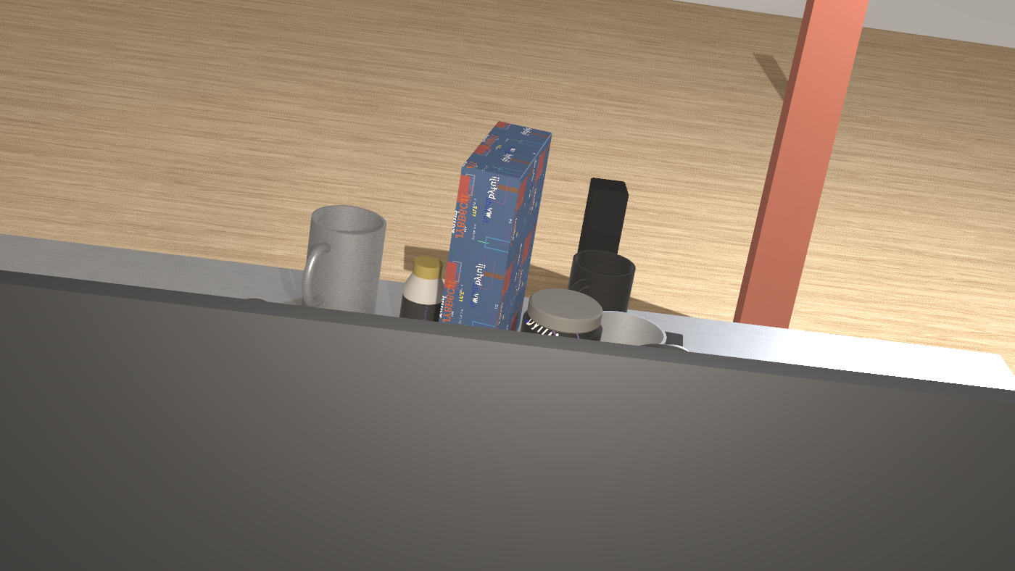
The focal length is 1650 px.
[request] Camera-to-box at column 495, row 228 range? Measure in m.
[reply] Approx. 1.59 metres.
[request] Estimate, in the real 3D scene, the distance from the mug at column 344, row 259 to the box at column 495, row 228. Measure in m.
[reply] Approx. 0.20 metres.
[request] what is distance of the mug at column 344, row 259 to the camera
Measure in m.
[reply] Approx. 1.71 metres.
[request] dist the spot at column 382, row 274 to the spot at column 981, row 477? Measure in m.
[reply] Approx. 2.41 metres.
